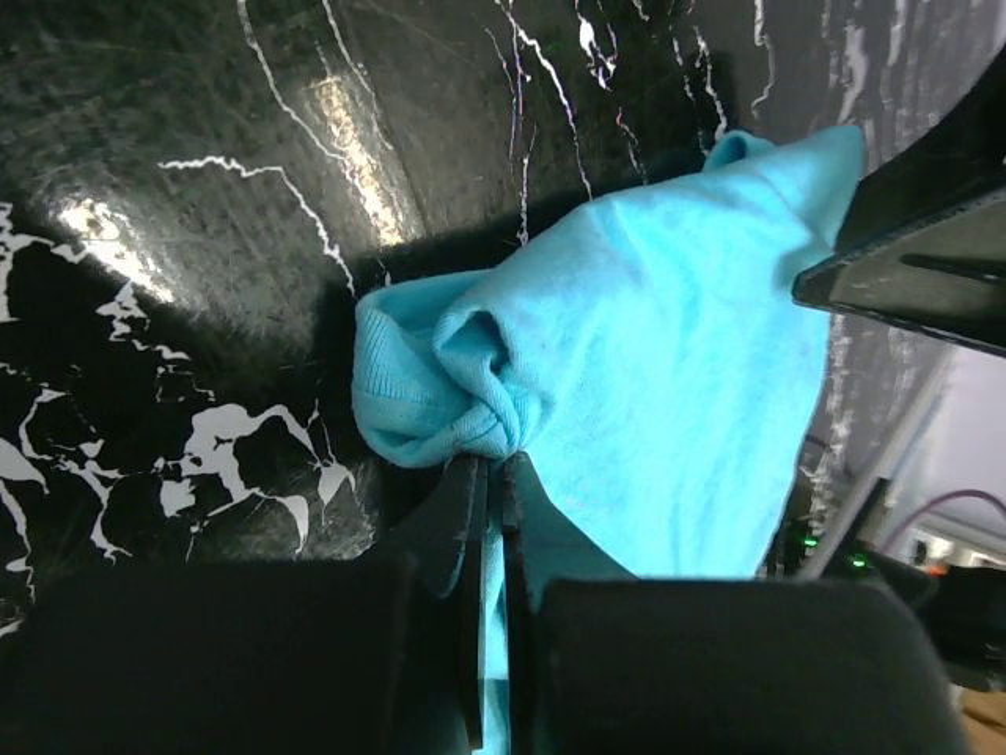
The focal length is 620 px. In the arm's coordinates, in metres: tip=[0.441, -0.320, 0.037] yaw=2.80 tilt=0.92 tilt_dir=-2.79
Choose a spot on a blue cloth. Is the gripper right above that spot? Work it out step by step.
Blue cloth: pixel (637, 353)
Going straight down, the gripper lands at: (441, 437)
Offset right in the image ≈ 0.056 m
Offset up in the image ≈ 0.018 m
Image right, in the arm's axes = (cos(yaw), sin(yaw)) = (cos(2.80), sin(2.80)) = (-0.942, 0.335)
Image up, in the arm's axes = (-sin(yaw), cos(yaw)) = (-0.335, -0.942)
Move = offset right * image right + offset up * image up = 0.056 * (-0.942, 0.335) + 0.018 * (-0.335, -0.942) = (-0.059, 0.002) m
New position = tip + move = (0.441, -0.320) + (-0.059, 0.002) = (0.382, -0.318) m
Length of the move = sqrt((-0.059)^2 + 0.002^2) = 0.059 m
Lined up (within 0.02 m)? 0.059 >= 0.02, so no
